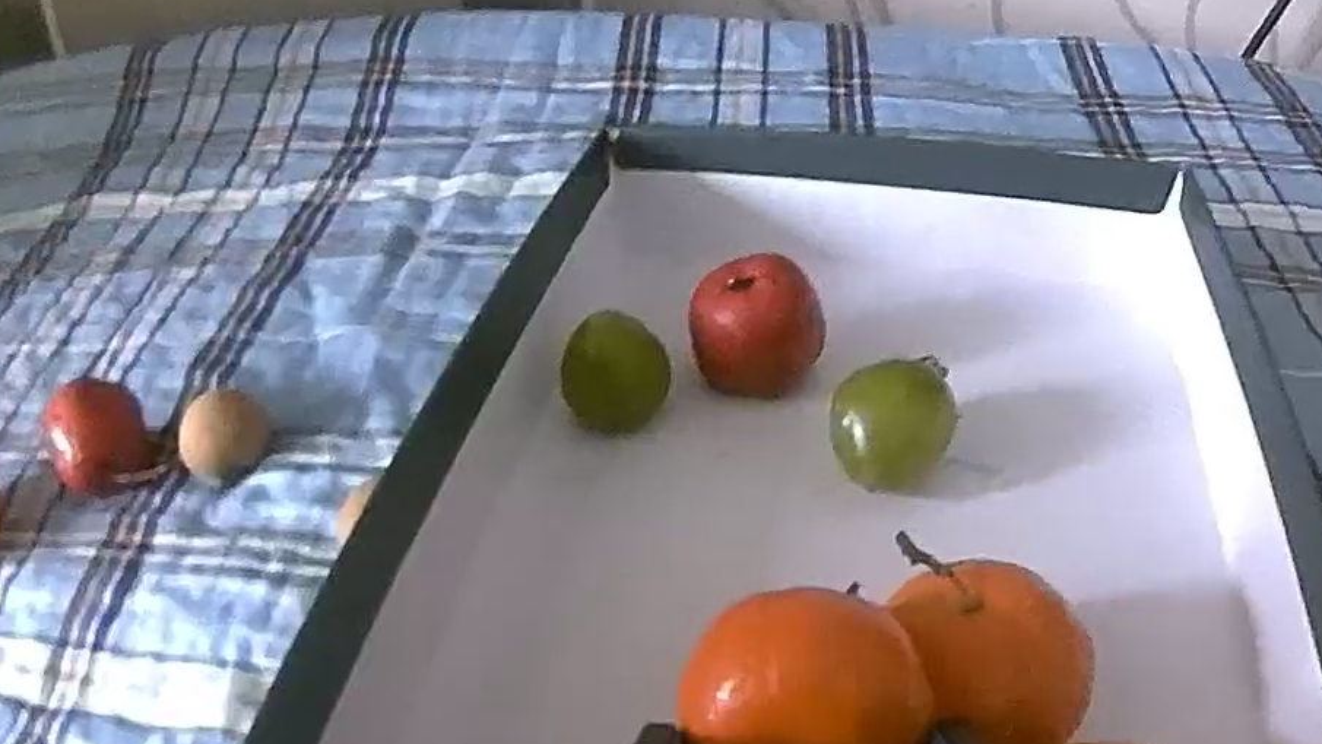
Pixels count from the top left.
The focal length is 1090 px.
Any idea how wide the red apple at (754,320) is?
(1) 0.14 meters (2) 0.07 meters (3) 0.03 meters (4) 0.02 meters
3
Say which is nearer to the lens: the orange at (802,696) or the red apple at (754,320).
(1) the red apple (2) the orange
2
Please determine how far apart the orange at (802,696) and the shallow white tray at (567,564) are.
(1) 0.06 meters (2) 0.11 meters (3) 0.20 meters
2
